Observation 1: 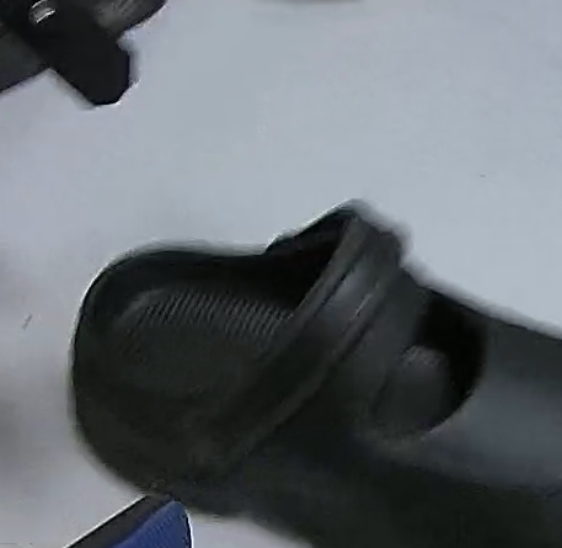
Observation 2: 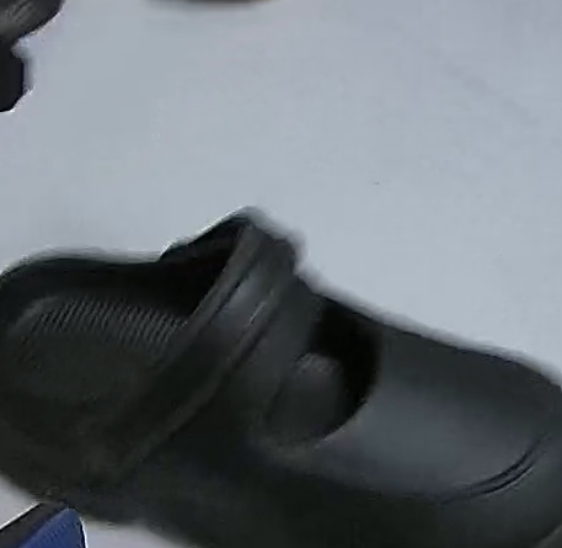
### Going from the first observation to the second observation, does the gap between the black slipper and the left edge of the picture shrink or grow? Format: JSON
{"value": "shrink"}

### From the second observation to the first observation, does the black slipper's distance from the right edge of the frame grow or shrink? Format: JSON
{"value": "shrink"}

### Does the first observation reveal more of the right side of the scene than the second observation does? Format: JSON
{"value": "no"}

